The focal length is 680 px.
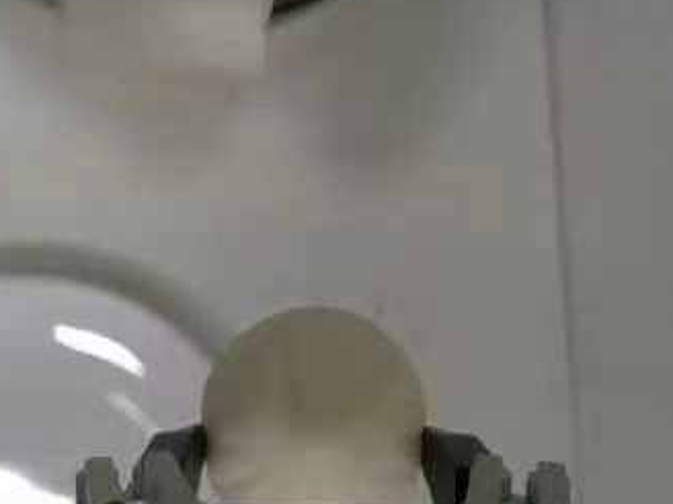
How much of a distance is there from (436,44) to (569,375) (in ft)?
0.843

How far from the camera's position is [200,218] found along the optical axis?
16.83 inches

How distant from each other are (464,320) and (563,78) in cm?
20.2

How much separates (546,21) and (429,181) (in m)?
0.164

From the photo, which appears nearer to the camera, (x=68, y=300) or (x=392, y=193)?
(x=68, y=300)

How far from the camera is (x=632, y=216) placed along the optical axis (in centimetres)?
48.0

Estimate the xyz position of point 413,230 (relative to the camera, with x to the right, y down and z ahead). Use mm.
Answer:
(52, -14, 475)

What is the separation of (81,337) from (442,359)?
0.237 meters

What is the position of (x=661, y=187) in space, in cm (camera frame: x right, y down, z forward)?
(20.7, -4.1, 45.5)

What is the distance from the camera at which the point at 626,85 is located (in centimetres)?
48.4

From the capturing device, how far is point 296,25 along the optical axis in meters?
0.468

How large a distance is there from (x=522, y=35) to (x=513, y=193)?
4.71 inches

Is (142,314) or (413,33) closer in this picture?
(142,314)

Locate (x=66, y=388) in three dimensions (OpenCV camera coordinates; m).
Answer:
(-0.162, 0.081, 0.391)

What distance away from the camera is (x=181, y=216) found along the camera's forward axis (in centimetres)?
42.4

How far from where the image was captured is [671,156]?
445 millimetres

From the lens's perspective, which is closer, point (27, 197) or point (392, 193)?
point (27, 197)

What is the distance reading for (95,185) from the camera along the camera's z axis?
1.353 feet

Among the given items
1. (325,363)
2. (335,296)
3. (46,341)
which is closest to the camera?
(325,363)

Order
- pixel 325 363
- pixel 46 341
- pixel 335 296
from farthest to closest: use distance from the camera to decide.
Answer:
pixel 335 296 > pixel 46 341 > pixel 325 363

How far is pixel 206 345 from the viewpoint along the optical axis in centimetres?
41.5

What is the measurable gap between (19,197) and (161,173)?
0.284ft

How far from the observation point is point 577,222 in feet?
1.711
